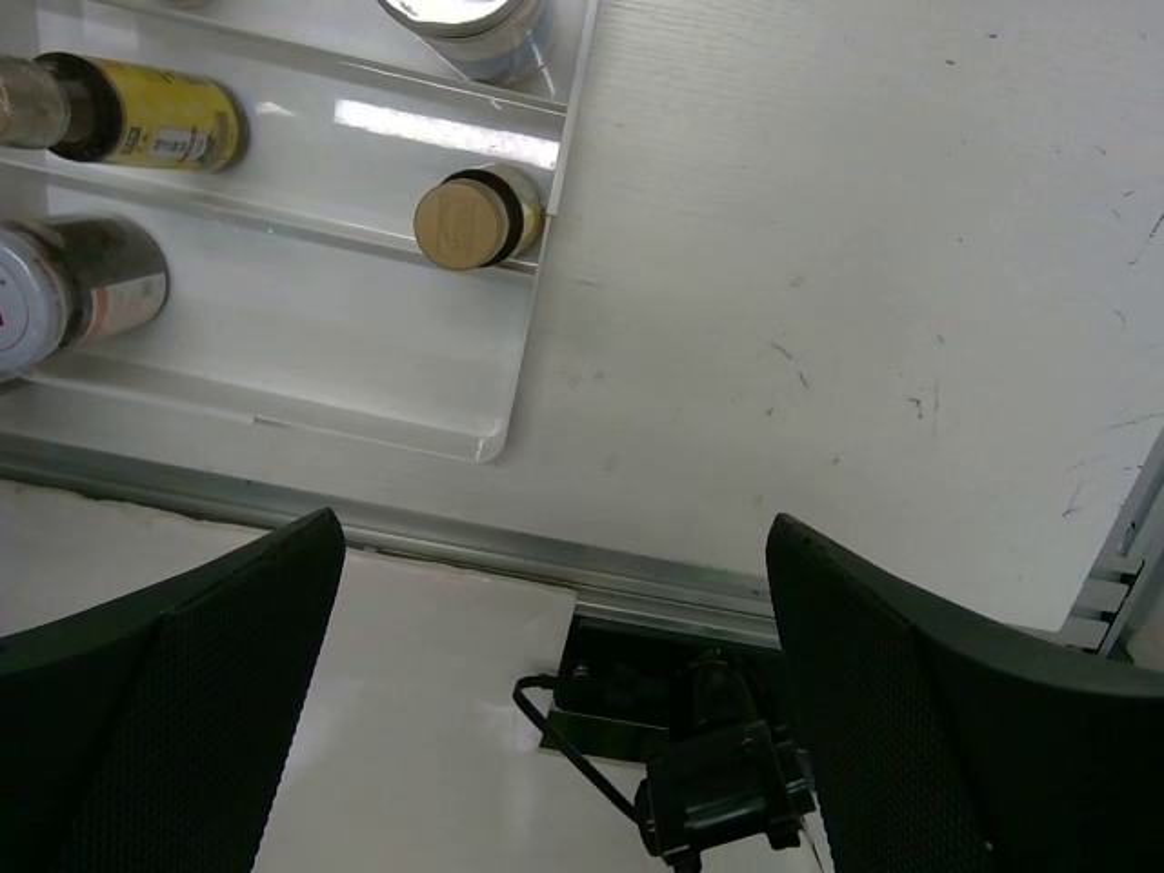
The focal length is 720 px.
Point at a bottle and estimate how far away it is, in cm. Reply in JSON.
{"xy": [95, 110], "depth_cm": 25.4}
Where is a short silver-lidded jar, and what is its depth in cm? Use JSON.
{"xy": [495, 40], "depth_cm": 24.1}
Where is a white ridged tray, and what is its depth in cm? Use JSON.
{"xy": [310, 317], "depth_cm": 39.1}
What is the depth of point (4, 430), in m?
0.422
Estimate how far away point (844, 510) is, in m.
0.431
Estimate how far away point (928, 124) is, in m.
0.357
